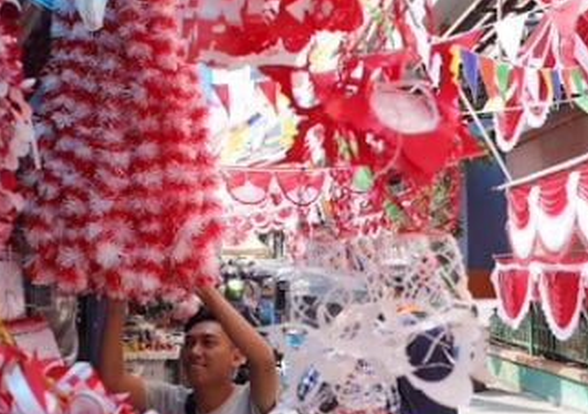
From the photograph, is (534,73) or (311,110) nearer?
(311,110)

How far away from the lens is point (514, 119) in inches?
348

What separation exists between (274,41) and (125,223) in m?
0.69

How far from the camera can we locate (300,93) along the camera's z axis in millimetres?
3049

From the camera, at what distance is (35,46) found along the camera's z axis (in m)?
4.18

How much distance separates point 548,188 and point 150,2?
6.53 m

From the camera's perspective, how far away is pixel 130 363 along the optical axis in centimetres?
692

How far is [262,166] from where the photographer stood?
10598mm

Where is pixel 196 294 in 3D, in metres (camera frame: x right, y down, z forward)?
(-0.31, 0.28, 2.67)

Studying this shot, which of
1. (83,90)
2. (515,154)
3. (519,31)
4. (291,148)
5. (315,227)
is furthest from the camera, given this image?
(515,154)

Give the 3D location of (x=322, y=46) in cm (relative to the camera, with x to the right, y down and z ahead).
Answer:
(18, -111, 589)

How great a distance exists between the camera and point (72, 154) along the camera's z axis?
2.49 m

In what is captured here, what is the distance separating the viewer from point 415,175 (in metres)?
2.91

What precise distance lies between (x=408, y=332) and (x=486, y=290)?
14.5 m

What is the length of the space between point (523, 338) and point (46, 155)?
12.3 meters

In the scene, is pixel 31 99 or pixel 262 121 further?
pixel 262 121

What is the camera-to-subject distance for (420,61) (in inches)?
122

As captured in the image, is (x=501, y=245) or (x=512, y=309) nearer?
(x=512, y=309)

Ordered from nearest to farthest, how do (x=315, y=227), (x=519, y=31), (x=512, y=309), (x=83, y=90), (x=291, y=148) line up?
(x=83, y=90) < (x=291, y=148) < (x=315, y=227) < (x=519, y=31) < (x=512, y=309)

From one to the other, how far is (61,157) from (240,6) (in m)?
0.71

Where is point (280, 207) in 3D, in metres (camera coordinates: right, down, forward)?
(-0.26, 0.00, 14.13)

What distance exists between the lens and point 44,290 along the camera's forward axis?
4.00 m

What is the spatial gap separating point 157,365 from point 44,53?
4.11 meters
